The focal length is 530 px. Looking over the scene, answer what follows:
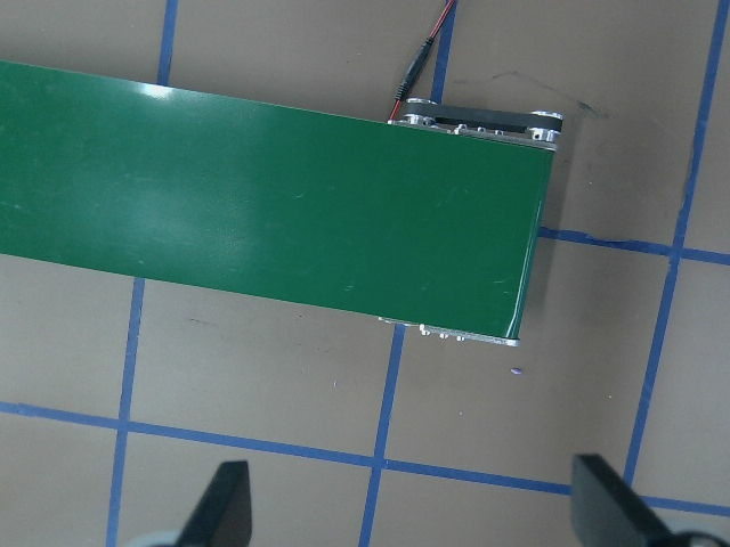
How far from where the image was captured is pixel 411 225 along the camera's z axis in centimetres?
40.6

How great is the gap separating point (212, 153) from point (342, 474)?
31.6 centimetres

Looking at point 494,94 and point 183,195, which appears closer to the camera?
point 183,195

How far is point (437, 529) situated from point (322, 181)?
350 mm

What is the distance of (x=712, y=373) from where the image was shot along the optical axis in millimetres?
491

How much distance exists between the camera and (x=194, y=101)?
39.7 cm

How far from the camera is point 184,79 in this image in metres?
0.467

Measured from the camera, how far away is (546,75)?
1.525 feet

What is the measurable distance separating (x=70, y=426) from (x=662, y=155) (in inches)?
23.72

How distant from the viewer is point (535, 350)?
0.490 meters

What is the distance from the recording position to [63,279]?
48.6 centimetres

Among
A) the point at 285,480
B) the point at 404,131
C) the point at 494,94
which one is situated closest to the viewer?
the point at 404,131

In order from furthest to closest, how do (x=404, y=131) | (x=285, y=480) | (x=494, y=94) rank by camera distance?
(x=285, y=480), (x=494, y=94), (x=404, y=131)

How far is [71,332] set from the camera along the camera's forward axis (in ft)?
1.610

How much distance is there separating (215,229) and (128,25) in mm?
214

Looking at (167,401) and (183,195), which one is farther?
(167,401)

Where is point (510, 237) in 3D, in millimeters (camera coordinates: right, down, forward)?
(109, -27, 407)

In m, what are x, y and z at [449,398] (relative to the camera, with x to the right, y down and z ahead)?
(0.075, 0.118, 0.495)

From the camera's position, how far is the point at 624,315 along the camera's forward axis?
486mm

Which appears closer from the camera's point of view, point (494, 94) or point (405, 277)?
point (405, 277)

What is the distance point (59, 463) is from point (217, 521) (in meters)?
0.488

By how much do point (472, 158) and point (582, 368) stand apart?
0.760 ft

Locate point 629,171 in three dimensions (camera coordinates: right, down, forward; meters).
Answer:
(0.233, -0.091, 0.473)
